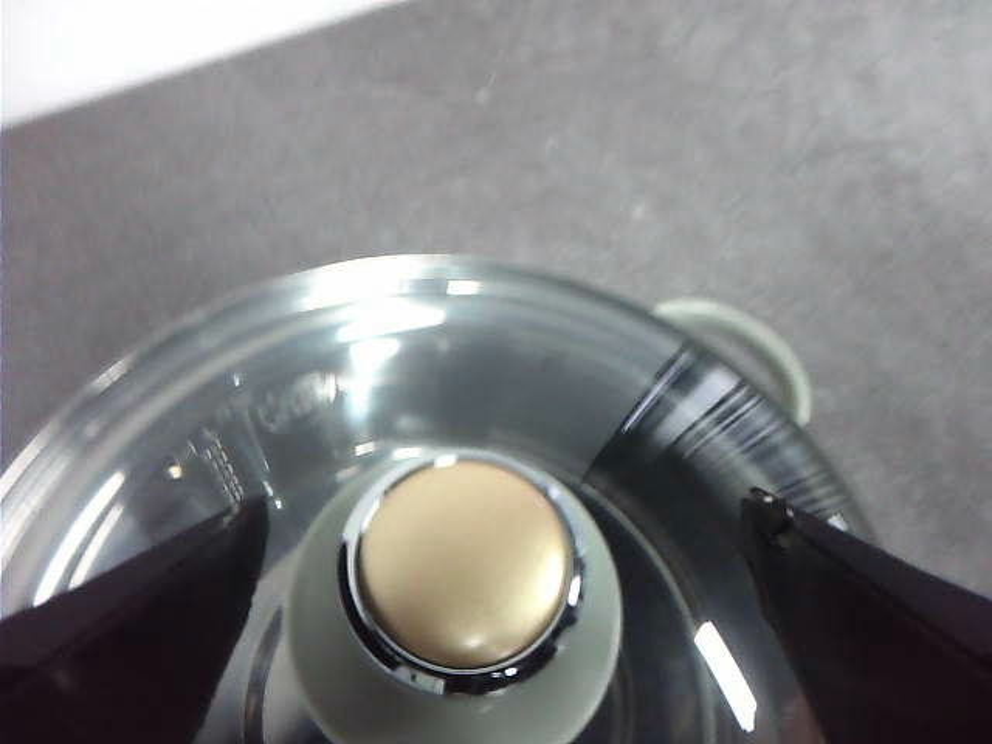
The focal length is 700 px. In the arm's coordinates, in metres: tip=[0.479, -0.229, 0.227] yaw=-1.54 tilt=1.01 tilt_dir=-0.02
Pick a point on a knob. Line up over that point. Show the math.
Knob: pixel (456, 566)
Spot straight below the gripper: (506, 514)
Offset right in the image ≈ -0.009 m
Offset up in the image ≈ -0.010 m
Image right, in the arm's axes = (cos(yaw), sin(yaw)) = (cos(-1.54), sin(-1.54)) = (0.031, -1.000)
Image up, in the arm's axes = (-sin(yaw), cos(yaw)) = (1.000, 0.031)
Move = offset right × image right + offset up × image up = -0.009 × (0.031, -1.000) + (-0.010) × (1.000, 0.031) = (-0.010, 0.009) m
New position = tip + move = (0.479, -0.229) + (-0.010, 0.009) = (0.469, -0.220) m
Distance to move = √((-0.010)² + 0.009²) = 0.013 m
Already lined up (within 0.02 m)? 0.013 < 0.02, so yes
